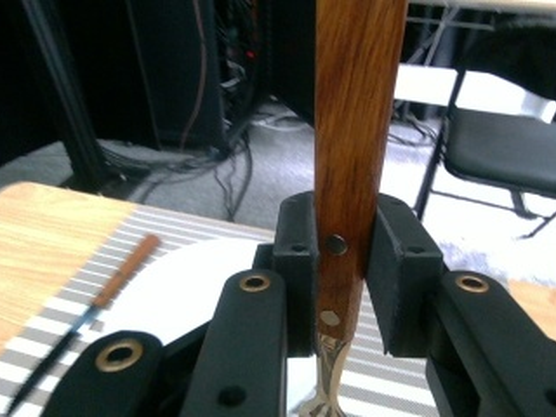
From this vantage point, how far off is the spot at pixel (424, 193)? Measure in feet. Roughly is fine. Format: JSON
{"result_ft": 3}

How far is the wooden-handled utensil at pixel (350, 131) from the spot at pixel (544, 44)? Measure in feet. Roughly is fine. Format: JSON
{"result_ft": 3}

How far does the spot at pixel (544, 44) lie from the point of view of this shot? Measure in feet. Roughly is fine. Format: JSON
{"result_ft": 2}

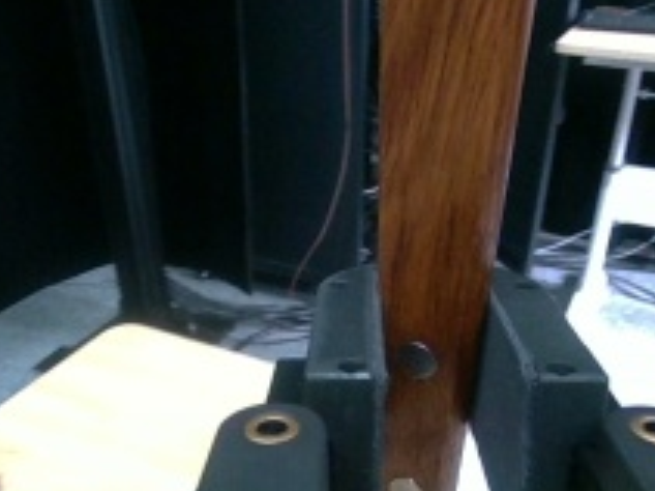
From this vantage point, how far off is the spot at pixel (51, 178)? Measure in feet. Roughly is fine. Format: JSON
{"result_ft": 5}

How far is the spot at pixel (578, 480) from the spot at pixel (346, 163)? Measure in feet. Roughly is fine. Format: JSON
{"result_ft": 5}

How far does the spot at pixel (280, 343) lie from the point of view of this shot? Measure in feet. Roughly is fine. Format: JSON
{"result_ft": 6}

